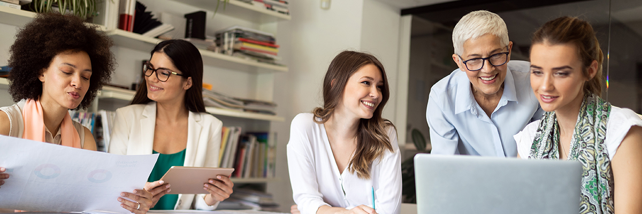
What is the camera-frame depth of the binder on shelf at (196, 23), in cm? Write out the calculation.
Edge pixels: (199, 10), (199, 39)
Real span across the line of sight ≈ 17.7 cm
Span in pixels = 39 - 10 = 29 px
Focal length ≈ 440 px
Distance from the camera = focal length * real span / span in pixels = 440 * 17.7 / 29 = 268.6 cm
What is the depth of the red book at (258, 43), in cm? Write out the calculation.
Edge pixels: (238, 39), (279, 46)
Real span across the line of sight ≈ 27.9 cm
Span in pixels = sqrt((279 - 238)^2 + (46 - 39)^2) = 42 px
Distance from the camera = focal length * real span / span in pixels = 440 * 27.9 / 42 = 292.3 cm
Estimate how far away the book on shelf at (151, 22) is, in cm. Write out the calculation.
Edge pixels: (136, 1), (173, 29)
Real span across the line of sight ≈ 26.3 cm
Span in pixels = sqrt((173 - 136)^2 + (29 - 1)^2) = 46 px
Distance from the camera = focal length * real span / span in pixels = 440 * 26.3 / 46 = 251.6 cm
